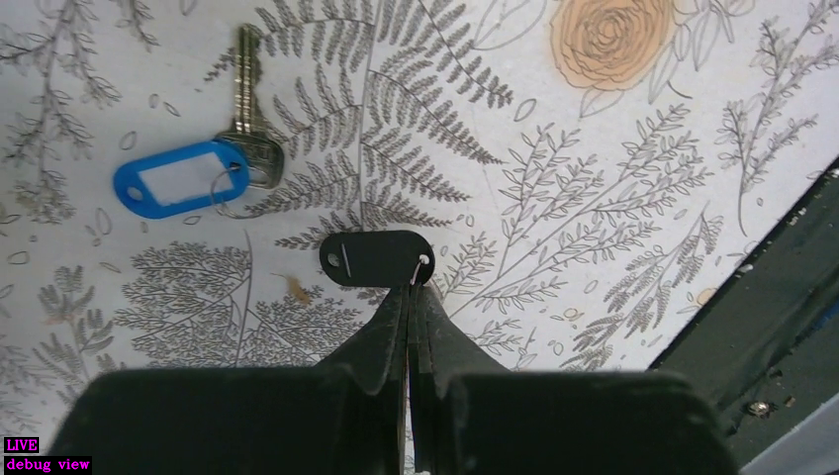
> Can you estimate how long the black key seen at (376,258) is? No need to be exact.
5 centimetres
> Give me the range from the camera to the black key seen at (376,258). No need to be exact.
17 centimetres
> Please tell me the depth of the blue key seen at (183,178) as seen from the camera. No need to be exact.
15 centimetres
